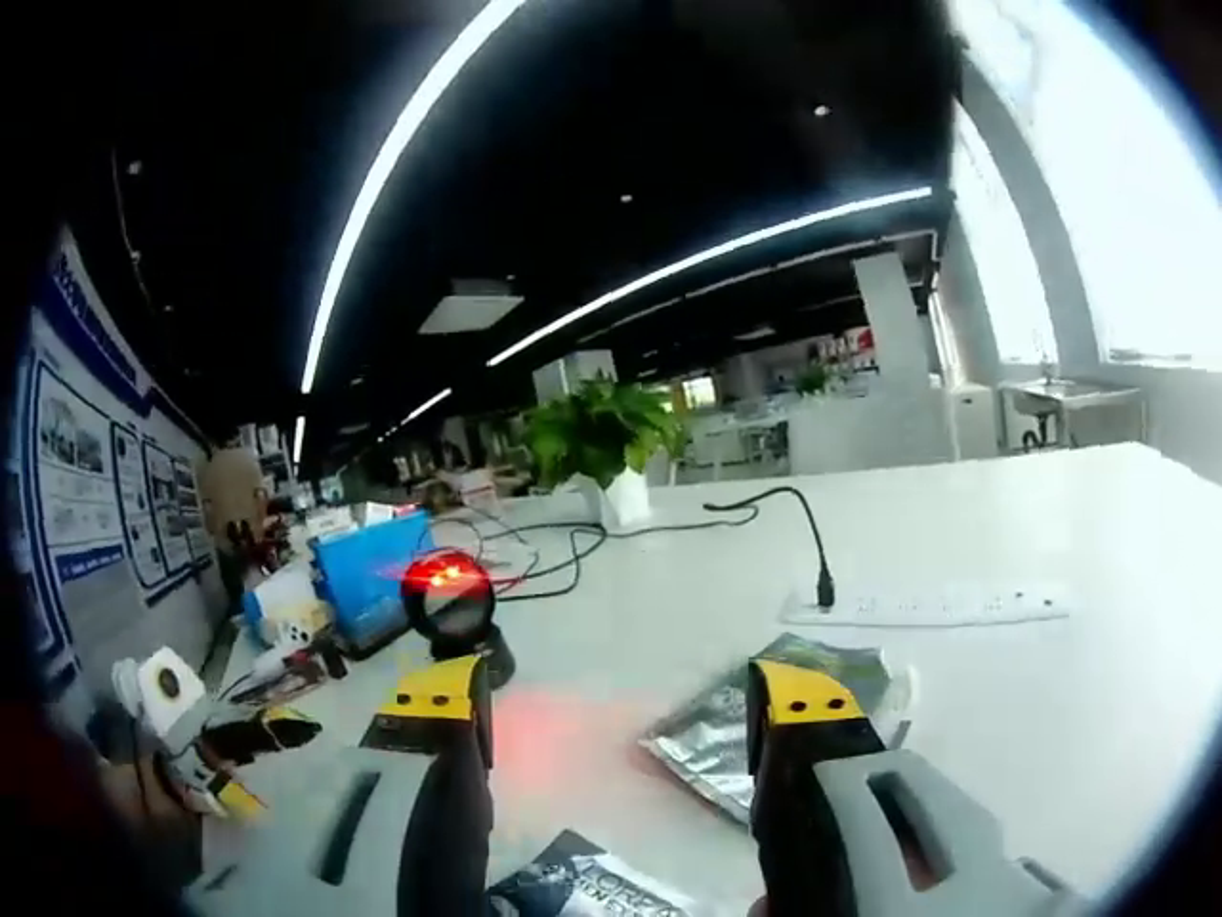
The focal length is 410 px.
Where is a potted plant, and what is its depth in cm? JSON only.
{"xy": [596, 438], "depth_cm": 75.6}
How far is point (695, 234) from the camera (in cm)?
326.2
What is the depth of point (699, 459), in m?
4.636
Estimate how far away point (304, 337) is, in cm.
297.9
